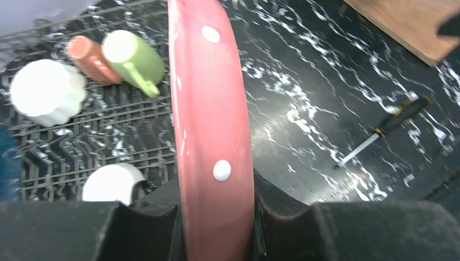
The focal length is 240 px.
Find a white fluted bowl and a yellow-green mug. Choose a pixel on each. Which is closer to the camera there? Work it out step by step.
White fluted bowl: pixel (46, 93), depth ≈ 44.7 cm
Yellow-green mug: pixel (133, 56), depth ≈ 38.6 cm
Compare the depths: 38.6 < 44.7
Closer: yellow-green mug
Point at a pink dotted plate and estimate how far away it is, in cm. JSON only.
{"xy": [209, 98], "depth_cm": 7.4}
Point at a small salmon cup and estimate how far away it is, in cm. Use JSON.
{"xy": [92, 59], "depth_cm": 41.5}
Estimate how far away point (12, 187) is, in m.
0.448
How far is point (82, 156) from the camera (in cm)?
47.2
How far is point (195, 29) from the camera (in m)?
0.077
